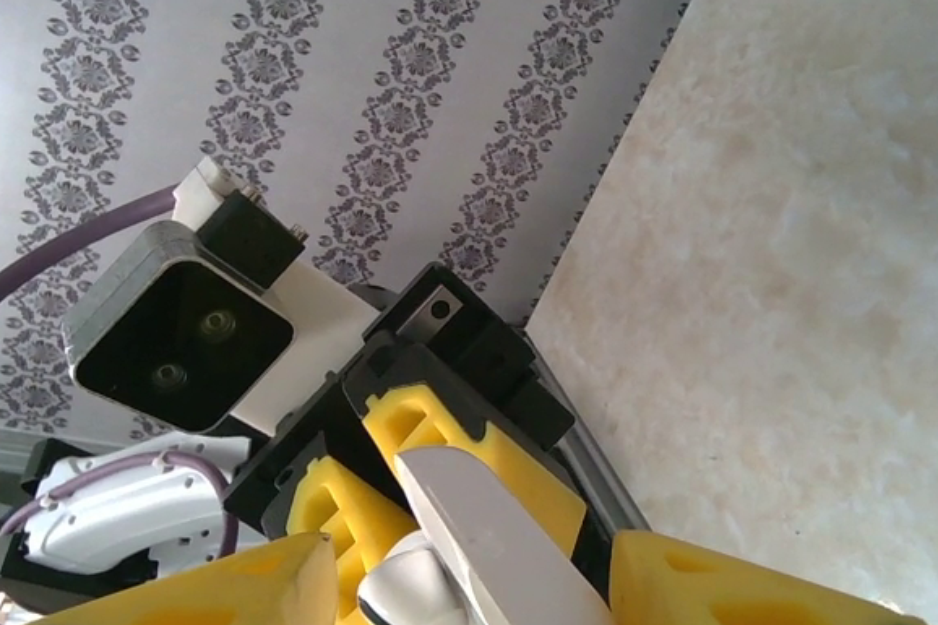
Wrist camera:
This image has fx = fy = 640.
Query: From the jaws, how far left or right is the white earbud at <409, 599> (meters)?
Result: 0.011 m to the left
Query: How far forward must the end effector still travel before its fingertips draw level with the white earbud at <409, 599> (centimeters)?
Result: 0.9 cm
